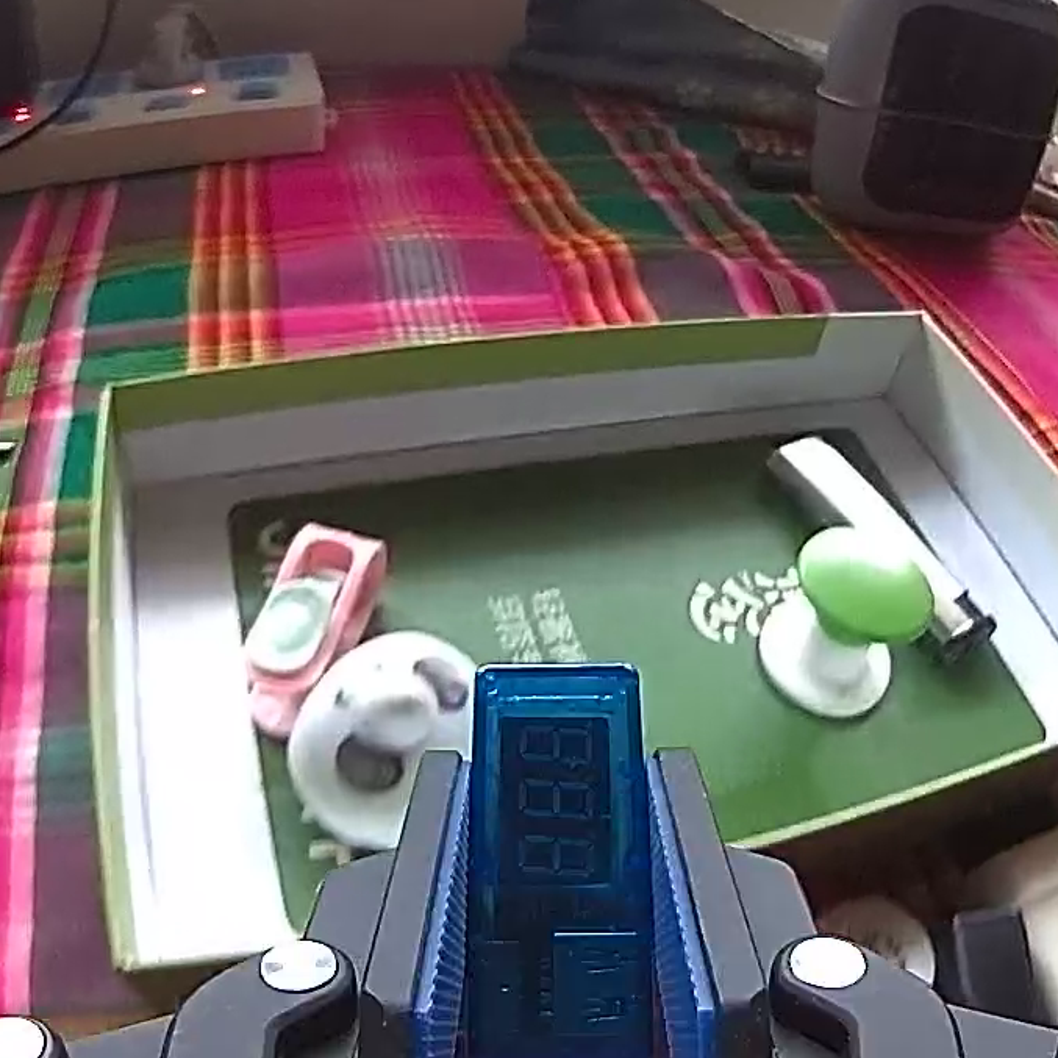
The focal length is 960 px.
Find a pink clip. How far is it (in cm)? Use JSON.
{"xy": [313, 619], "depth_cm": 19.1}
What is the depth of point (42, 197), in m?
0.358
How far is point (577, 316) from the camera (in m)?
0.326
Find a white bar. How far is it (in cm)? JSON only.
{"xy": [841, 486], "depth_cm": 25.9}
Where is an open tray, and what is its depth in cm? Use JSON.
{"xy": [505, 369], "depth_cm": 25.4}
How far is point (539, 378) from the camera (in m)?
0.259
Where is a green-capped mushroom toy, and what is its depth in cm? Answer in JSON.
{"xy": [849, 619], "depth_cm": 20.0}
